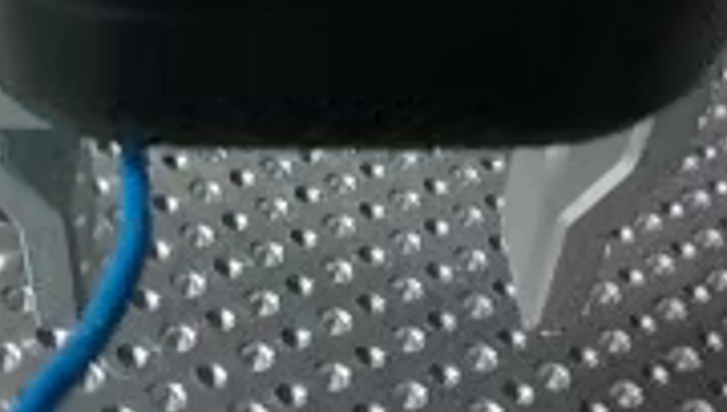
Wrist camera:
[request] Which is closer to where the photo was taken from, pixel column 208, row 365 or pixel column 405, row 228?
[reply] pixel column 208, row 365
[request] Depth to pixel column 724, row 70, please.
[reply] 50.5 centimeters
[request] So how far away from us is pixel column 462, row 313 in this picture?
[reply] 34.3 centimeters
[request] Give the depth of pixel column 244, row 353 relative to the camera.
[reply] 30.8 centimeters
